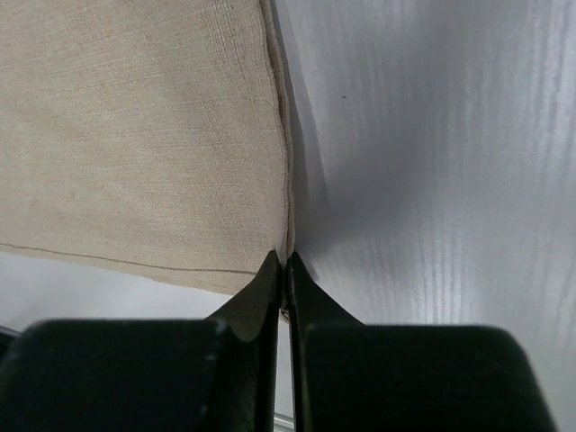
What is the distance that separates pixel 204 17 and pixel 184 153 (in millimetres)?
54

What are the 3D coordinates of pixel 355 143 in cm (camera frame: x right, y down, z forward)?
(2.1, -2.4, 11.5)

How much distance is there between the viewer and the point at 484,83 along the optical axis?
3.59 inches

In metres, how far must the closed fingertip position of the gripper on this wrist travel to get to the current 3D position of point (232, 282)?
0.04

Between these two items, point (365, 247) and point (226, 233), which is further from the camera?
point (226, 233)

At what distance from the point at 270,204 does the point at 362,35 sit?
7.1cm

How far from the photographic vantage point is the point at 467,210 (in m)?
0.11

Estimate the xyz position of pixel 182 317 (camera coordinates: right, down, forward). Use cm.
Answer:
(-7.2, 6.8, 23.5)

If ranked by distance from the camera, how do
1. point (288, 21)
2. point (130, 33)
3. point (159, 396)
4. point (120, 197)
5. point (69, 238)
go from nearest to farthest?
point (159, 396) < point (288, 21) < point (130, 33) < point (120, 197) < point (69, 238)

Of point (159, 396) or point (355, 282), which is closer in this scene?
point (159, 396)

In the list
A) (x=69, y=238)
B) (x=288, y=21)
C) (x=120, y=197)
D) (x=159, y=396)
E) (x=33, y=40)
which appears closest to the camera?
(x=159, y=396)

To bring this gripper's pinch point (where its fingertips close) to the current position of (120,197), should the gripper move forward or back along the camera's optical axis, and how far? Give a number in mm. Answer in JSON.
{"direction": "forward", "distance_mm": 31}

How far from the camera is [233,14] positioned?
0.351 feet

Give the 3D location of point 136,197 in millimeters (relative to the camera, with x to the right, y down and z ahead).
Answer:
(-76, -9, 175)

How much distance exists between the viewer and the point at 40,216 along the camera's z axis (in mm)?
227

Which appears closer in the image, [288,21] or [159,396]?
[159,396]

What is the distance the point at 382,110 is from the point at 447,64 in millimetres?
21

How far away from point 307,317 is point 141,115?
0.11m

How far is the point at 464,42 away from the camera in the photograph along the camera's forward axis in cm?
8.8

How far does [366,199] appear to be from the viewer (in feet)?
0.41

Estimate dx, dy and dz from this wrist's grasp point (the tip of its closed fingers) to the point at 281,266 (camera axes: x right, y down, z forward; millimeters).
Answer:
(0, 1, -18)

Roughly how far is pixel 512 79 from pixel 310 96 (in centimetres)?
5.5

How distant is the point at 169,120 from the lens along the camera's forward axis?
0.14m

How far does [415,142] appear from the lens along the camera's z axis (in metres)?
0.11

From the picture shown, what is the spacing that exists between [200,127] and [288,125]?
1.49 inches

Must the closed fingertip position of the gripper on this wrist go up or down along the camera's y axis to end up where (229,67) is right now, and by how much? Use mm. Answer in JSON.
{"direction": "up", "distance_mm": 68}

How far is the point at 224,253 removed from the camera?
0.560 ft
